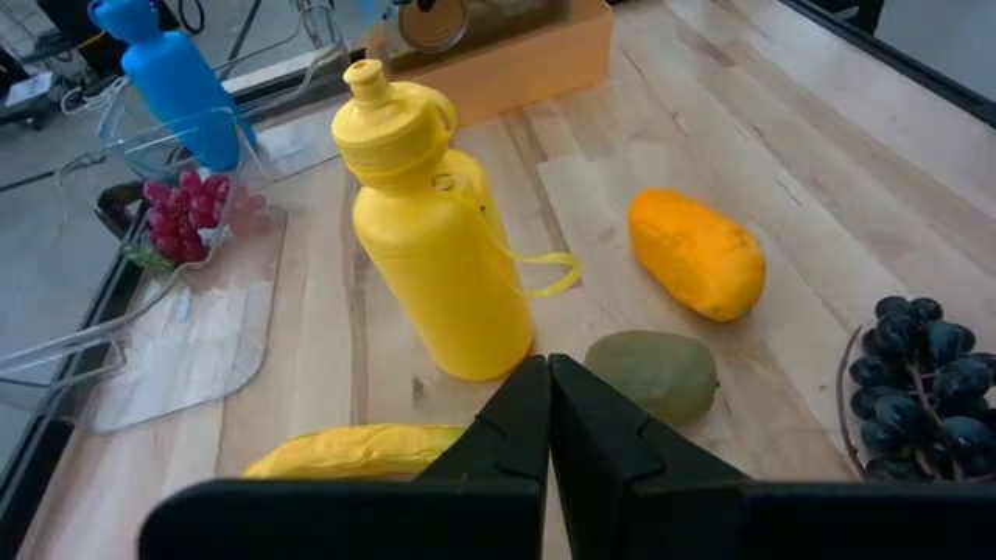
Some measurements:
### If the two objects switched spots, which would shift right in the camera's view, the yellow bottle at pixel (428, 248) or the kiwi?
the yellow bottle

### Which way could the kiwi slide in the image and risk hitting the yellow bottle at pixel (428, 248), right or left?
left

